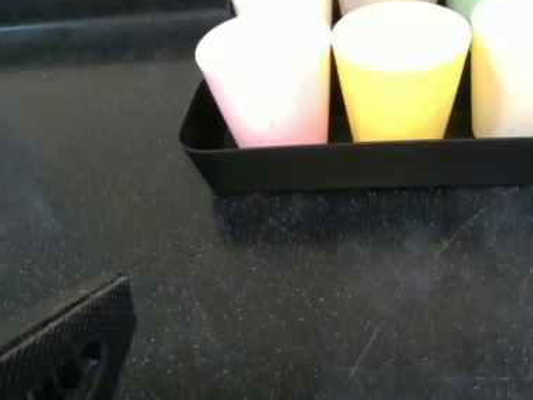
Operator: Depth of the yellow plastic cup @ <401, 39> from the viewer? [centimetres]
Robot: 27.6
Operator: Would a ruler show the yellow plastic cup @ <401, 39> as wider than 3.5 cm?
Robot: Yes
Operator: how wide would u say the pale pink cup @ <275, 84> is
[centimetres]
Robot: 6.8
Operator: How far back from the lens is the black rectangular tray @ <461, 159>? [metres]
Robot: 0.261
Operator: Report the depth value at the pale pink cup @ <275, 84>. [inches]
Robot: 9.4
